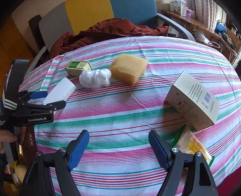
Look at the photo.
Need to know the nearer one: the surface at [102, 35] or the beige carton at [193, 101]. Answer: beige carton at [193, 101]
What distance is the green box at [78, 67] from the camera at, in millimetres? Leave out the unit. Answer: 205
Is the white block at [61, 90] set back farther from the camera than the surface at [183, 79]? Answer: Yes.
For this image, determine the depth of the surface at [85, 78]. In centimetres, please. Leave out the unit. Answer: 17.9
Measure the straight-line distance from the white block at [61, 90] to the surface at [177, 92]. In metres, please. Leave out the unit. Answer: 0.238
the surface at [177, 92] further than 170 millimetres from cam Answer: No.
